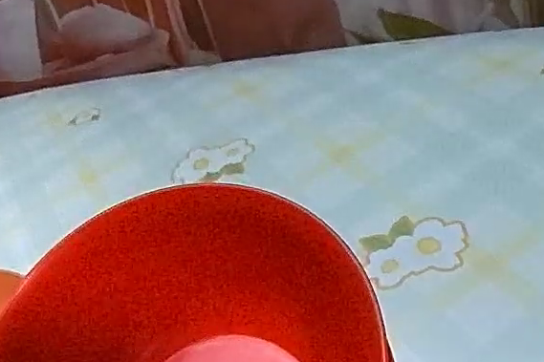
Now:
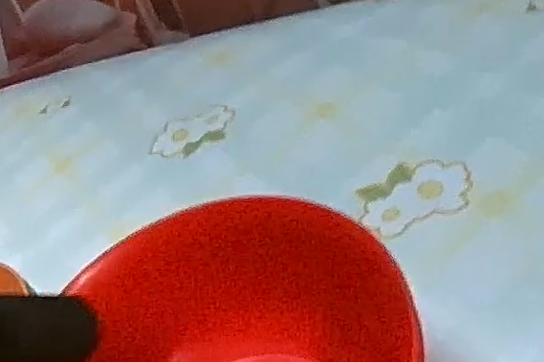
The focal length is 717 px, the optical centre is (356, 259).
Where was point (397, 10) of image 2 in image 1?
[420, 57]
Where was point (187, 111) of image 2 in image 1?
[211, 140]
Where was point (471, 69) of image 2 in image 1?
[482, 128]
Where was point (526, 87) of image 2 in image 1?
[531, 152]
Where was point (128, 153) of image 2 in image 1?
[151, 175]
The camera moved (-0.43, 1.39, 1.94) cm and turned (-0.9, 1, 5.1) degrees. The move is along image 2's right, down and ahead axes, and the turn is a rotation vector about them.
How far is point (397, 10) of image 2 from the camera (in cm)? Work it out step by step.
Match in image 1: (420, 57)
Lens distortion: too large to triangulate
Depth ~ 38.1 cm
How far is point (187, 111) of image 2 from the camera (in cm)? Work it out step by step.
Match in image 1: (211, 140)
Lens distortion: too large to triangulate
Depth ~ 36.7 cm
